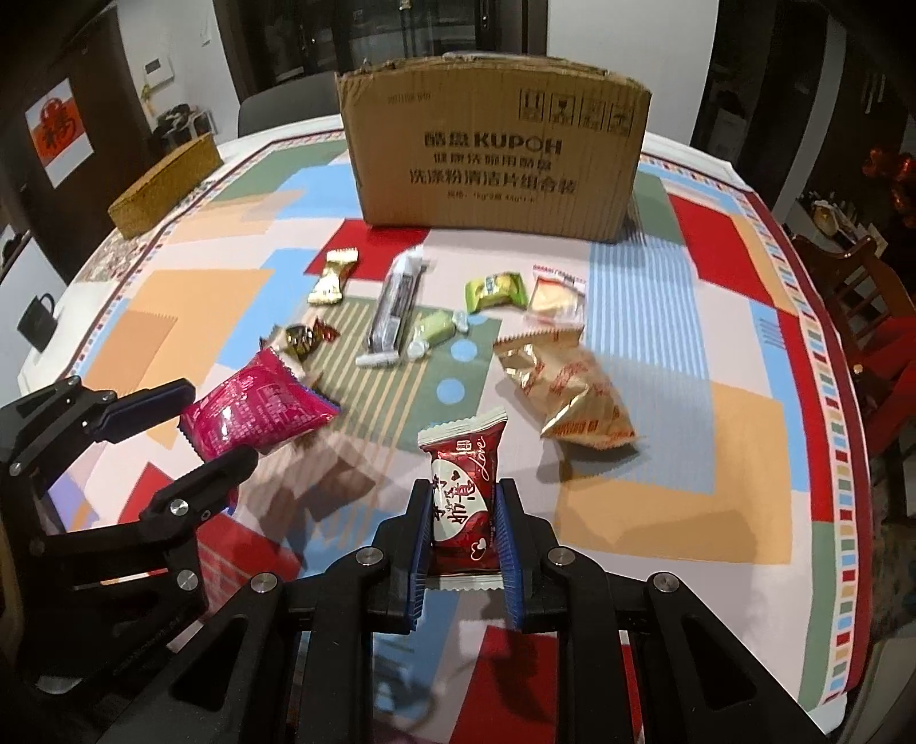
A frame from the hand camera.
- Check this for me: is the crumpled golden bag seen at (567, 390) wider than 31 mm? Write 1 for yes and 0 for no.
- 1
- In the camera's frame, what displacement brings the white label seen at (464, 487) to where the brown cardboard box seen at (493, 166) is? Give left/right, up/down and forward/back.
- right: 23 mm, up: 205 mm and forward: 122 mm
- Which lateral direction should the magenta packet be displaced in so that it is horizontally centred in the frame, the camera remaining stationary?
- right
- If the magenta packet stays put, does the brown cardboard box seen at (493, 166) need a nudge closer to the camera or farther from the camera to meet it?
- closer
- When the white label is moved over to the crumpled golden bag seen at (567, 390), does it end up farther from the camera or closer to it?
- farther
- If the robot picked up the gold candy, which horizontal direction would it need to carry it to reach the crumpled golden bag seen at (567, 390)?
- right
